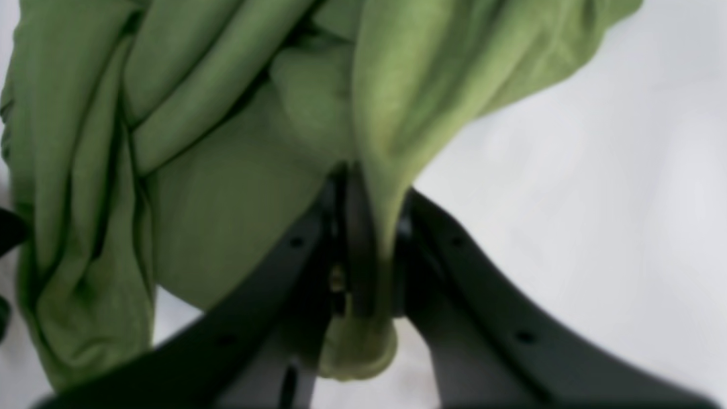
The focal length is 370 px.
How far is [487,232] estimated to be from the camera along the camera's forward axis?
0.12 metres

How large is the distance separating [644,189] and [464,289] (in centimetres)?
7.6

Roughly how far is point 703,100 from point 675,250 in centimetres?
4.4

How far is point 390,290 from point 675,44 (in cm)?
11.1

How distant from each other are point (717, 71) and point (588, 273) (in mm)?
67

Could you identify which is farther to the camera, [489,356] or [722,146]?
[722,146]

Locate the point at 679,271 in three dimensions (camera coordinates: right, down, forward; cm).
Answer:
(8.8, 1.9, 9.8)

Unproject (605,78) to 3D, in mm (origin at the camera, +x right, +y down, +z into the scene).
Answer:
(76, -40, 112)

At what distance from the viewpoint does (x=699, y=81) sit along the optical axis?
101mm

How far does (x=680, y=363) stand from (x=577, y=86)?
8.5cm

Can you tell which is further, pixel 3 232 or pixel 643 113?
pixel 3 232

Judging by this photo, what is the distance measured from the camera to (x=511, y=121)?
4.89 inches

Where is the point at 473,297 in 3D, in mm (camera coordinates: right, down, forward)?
(20, 17, 66)

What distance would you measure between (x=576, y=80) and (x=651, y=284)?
0.07 m

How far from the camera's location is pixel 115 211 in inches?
7.36

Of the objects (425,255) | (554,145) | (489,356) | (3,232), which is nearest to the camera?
(489,356)

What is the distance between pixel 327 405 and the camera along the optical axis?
0.14 metres

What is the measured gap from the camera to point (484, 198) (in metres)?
0.13

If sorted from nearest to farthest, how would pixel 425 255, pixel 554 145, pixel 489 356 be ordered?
pixel 489 356
pixel 425 255
pixel 554 145

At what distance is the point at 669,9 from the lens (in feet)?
0.35

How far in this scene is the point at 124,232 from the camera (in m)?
0.18

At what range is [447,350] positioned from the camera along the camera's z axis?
7.7cm
